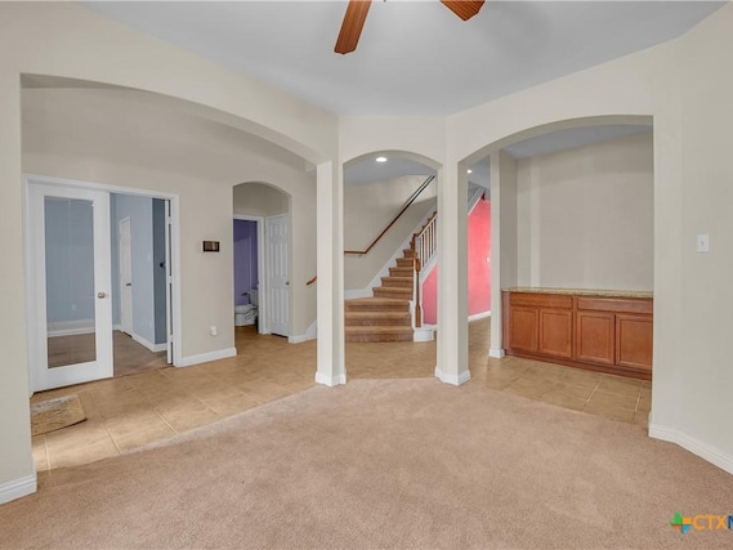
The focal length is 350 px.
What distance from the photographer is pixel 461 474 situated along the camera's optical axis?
2073mm

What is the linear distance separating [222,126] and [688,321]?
16.7 ft

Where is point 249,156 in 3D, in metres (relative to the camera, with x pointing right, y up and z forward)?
(-1.63, 1.65, 4.94)

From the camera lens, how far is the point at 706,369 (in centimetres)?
228

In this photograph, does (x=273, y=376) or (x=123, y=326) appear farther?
(x=123, y=326)

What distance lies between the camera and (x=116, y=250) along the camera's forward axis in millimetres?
5930

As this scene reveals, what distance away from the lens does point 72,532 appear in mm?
1643

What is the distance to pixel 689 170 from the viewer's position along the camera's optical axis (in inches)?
92.6

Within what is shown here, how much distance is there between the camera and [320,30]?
233cm

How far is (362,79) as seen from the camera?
294cm

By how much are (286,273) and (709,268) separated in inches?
201

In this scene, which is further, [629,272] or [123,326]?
[123,326]

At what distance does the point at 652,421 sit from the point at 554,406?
69cm

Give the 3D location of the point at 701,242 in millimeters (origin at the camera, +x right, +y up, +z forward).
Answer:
(2170, 209, 2290)

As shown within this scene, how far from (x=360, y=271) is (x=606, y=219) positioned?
160 inches

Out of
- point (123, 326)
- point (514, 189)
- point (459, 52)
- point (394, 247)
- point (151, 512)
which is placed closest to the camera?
point (151, 512)

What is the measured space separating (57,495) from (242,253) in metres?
6.55

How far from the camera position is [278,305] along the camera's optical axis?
6.13 meters

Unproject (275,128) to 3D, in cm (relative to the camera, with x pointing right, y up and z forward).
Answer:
(-81, 130, 313)

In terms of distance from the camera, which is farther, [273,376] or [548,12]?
[273,376]

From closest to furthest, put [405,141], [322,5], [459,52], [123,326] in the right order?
[322,5]
[459,52]
[405,141]
[123,326]

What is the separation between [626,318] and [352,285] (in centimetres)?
432

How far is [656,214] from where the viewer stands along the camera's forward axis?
101 inches
